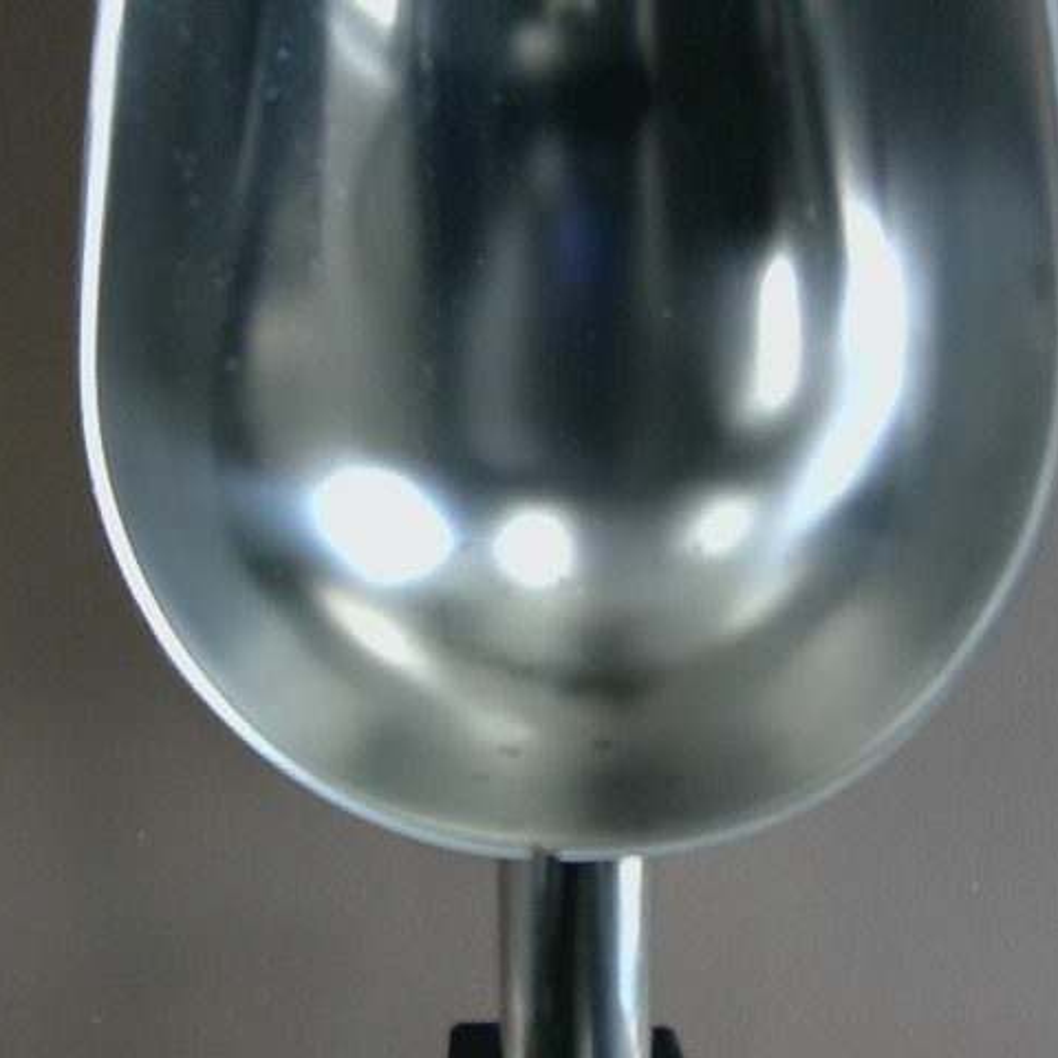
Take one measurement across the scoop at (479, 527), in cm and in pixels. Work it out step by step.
Real size ~ 11.7 cm
Edge pixels: (106, 527), (1037, 527)
Apparent size = 1037 - 106 = 931 px
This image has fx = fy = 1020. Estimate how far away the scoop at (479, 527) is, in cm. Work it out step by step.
Distance = focal length * real size / apparent size = 1020 * 11.7 / 931 = 12.8 cm
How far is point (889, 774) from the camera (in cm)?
17.8
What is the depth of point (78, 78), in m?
0.135
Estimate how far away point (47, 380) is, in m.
0.150
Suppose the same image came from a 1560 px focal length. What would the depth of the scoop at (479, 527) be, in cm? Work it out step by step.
Distance = focal length * real size / apparent size = 1560 * 11.7 / 931 = 19.6 cm
